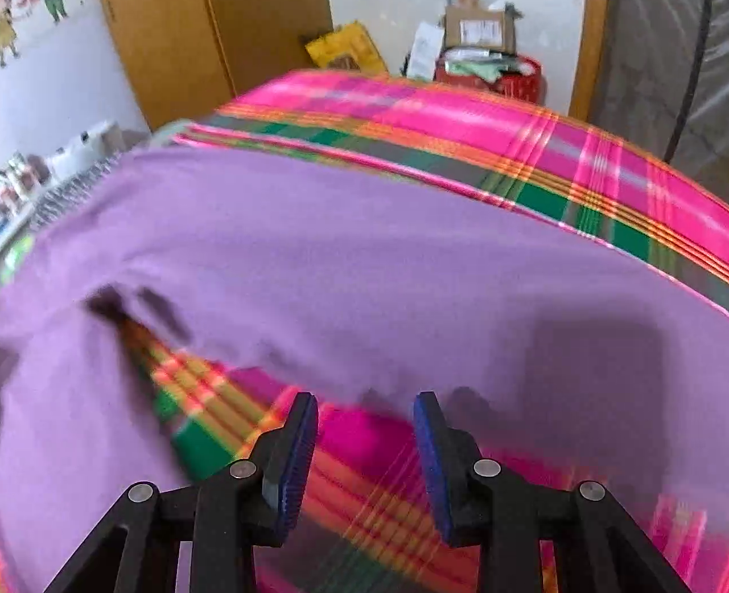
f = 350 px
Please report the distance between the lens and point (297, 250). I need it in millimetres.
206 millimetres
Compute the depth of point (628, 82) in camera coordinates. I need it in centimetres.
85.5 centimetres
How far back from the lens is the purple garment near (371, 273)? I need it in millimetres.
191 millimetres
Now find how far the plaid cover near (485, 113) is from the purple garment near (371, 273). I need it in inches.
10.2 inches
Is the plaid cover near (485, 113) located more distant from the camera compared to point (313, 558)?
yes
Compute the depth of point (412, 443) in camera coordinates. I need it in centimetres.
14.1 centimetres
